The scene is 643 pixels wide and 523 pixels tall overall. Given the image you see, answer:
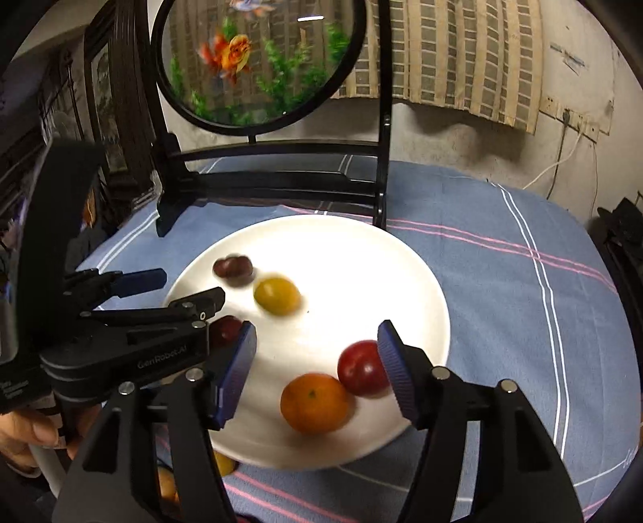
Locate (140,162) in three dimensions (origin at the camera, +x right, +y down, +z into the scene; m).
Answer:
(-1.002, -0.566, 1.044)

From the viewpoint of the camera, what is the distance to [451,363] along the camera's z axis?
0.173 m

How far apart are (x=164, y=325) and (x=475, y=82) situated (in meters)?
0.837

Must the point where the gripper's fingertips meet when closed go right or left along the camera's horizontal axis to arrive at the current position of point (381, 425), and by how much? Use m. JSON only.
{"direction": "right", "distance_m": 0.040}

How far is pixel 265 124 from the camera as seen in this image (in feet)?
0.883

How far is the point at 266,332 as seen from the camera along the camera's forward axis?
0.212 metres

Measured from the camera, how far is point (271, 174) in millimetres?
324

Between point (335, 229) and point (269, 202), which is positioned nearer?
point (335, 229)

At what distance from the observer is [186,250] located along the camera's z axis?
302 millimetres

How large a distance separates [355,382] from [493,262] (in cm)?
21.9

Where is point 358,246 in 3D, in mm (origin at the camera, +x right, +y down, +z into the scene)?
(42, -17, 260)

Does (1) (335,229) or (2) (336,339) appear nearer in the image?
(2) (336,339)

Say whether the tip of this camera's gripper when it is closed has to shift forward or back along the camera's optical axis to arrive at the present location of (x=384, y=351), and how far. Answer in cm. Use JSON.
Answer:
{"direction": "back", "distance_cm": 2.0}

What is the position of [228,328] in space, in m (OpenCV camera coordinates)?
(-0.068, 0.050, 0.174)

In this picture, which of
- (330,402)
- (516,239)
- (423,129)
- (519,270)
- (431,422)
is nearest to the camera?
(431,422)

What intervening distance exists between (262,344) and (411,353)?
14.6 cm

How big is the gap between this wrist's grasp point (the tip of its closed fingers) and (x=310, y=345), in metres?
0.078

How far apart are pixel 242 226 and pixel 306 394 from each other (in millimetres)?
253

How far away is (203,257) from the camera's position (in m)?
0.251

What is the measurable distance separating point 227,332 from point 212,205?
0.905ft

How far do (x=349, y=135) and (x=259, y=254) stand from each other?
78.0cm

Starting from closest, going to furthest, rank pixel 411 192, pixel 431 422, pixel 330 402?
pixel 431 422
pixel 330 402
pixel 411 192

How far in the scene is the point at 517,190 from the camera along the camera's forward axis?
1.112ft

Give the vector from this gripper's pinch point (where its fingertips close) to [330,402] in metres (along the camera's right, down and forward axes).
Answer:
(0.006, 0.048, 0.003)

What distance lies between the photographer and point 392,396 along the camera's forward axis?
0.151 metres

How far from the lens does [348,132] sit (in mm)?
850

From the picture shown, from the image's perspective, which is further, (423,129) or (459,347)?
(423,129)
